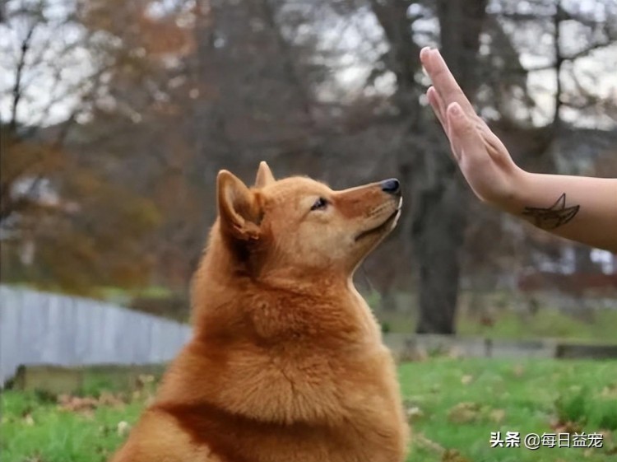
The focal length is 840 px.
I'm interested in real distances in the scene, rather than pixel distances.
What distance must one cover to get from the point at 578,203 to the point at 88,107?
6594mm

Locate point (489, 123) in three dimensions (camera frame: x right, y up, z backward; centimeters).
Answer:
(129, 77, -603)

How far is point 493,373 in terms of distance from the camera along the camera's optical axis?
534cm

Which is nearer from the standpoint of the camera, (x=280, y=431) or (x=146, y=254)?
(x=280, y=431)

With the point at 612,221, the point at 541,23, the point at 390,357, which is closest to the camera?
the point at 612,221

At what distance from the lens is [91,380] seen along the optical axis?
586 centimetres

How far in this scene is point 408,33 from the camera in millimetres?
6469

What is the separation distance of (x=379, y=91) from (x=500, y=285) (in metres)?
2.27

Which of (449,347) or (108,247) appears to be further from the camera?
(108,247)

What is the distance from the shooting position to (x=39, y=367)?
5871 millimetres

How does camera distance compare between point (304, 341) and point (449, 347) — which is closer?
point (304, 341)

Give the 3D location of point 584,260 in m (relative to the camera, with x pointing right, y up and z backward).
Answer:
(2.28, -0.24, -6.96)

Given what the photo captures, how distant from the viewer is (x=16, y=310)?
6.58m

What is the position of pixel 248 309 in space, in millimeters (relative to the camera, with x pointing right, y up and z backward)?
(-168, -220, -2373)

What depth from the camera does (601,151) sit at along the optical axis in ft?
18.6

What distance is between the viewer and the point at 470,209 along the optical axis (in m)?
7.20

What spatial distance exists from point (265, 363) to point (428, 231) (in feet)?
17.5

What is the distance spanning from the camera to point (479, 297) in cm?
772

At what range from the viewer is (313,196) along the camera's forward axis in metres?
2.66

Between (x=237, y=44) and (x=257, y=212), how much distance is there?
5172 mm

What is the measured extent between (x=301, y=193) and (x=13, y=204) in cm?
590

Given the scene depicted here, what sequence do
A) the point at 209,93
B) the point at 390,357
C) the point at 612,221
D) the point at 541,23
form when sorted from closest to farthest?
the point at 612,221, the point at 390,357, the point at 541,23, the point at 209,93

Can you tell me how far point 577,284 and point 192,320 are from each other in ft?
17.5
